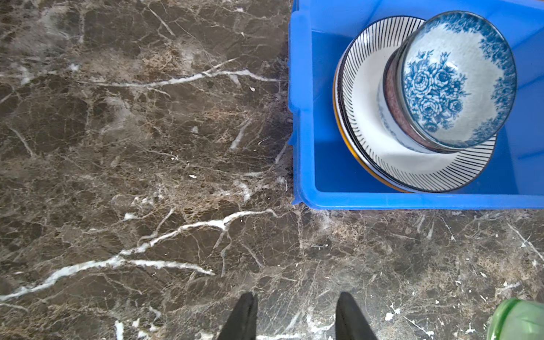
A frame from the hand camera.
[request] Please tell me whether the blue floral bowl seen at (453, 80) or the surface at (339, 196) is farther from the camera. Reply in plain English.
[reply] When the blue floral bowl seen at (453, 80) and the surface at (339, 196) are compared by camera distance, the farther is the blue floral bowl seen at (453, 80).
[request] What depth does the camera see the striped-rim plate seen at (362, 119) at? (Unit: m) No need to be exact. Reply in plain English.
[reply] The striped-rim plate seen at (362, 119) has a depth from the camera of 0.28 m.
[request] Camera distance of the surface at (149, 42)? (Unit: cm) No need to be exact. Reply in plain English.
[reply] The z-distance from the camera to the surface at (149, 42) is 30 cm.
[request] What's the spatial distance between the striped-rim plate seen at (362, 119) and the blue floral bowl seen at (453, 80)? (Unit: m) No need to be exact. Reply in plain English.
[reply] A string stretched from the striped-rim plate seen at (362, 119) to the blue floral bowl seen at (453, 80) would measure 0.10 m.
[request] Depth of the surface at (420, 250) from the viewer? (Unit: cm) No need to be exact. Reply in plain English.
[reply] The z-distance from the camera to the surface at (420, 250) is 30 cm.
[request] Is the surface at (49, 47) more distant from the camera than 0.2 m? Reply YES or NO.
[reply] YES.
